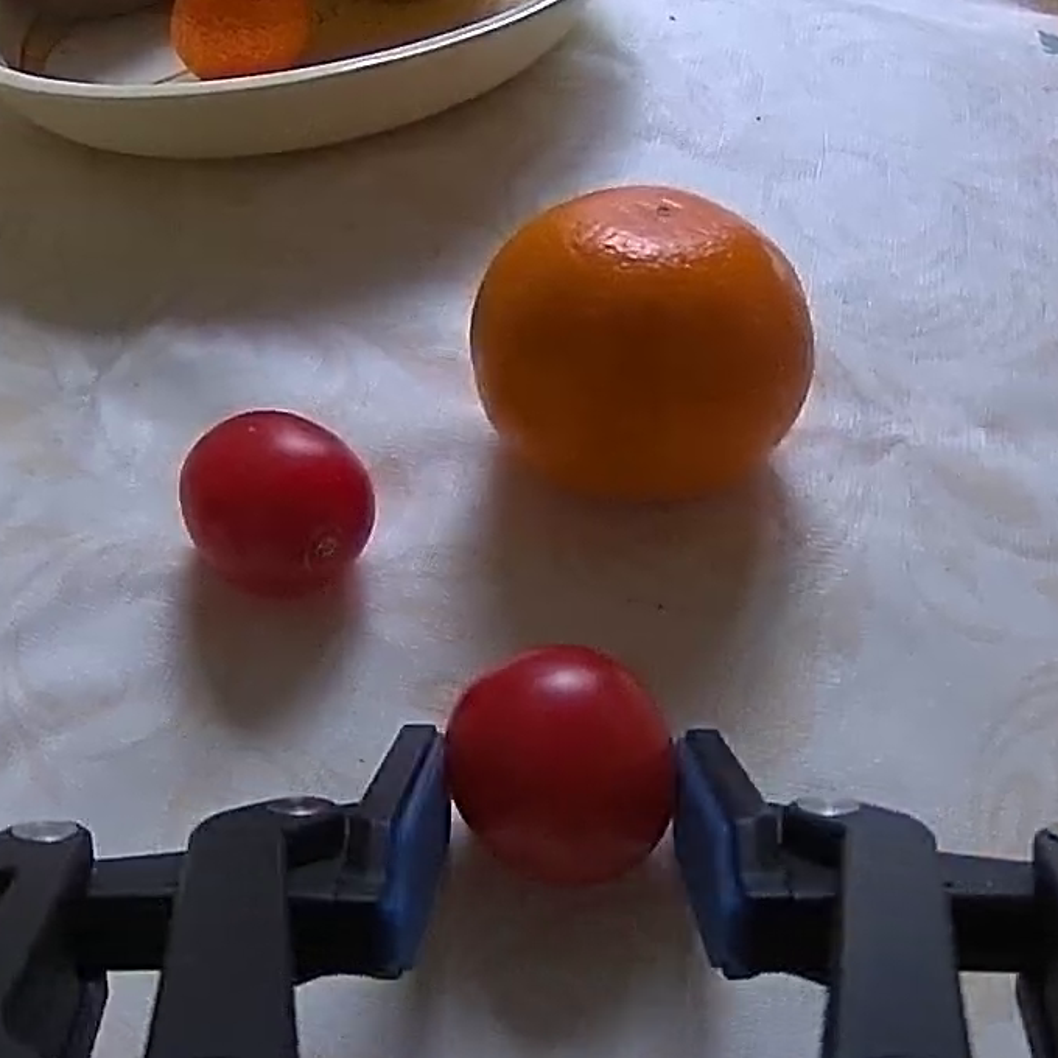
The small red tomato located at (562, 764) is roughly 1.1 in across.
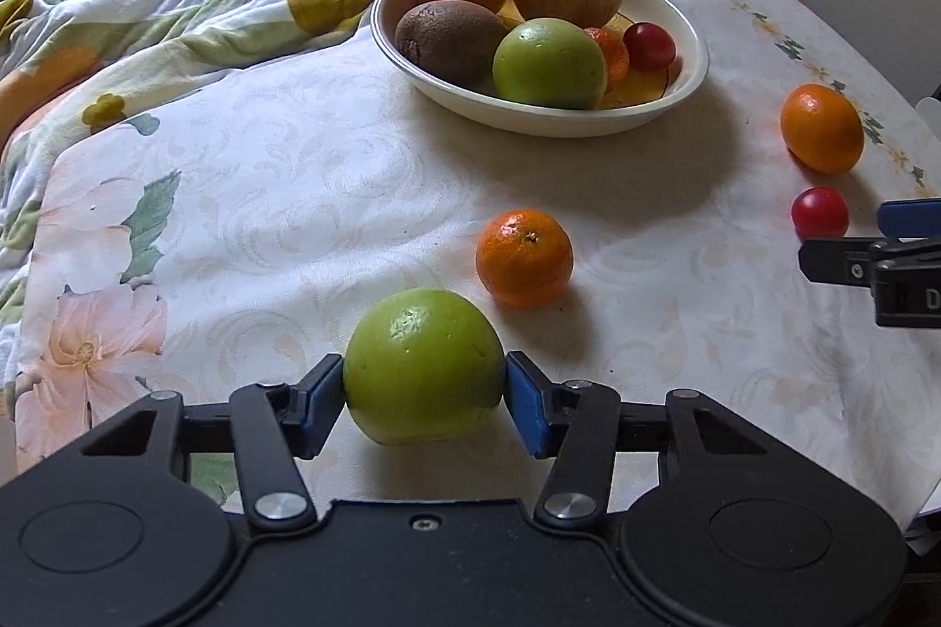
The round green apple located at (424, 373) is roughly 1.8 in across.
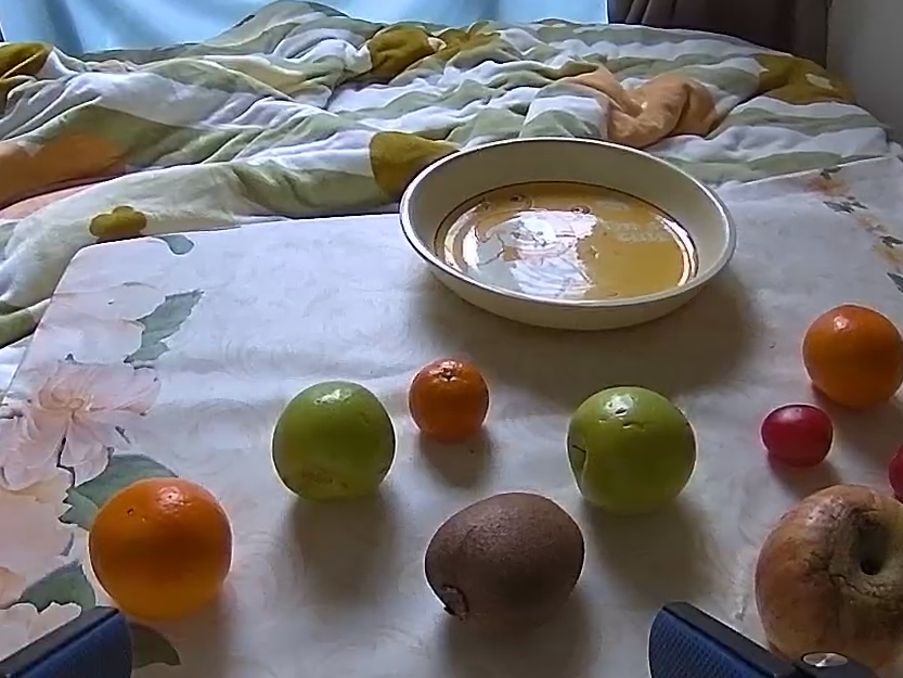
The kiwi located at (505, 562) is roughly 2.4 in across.
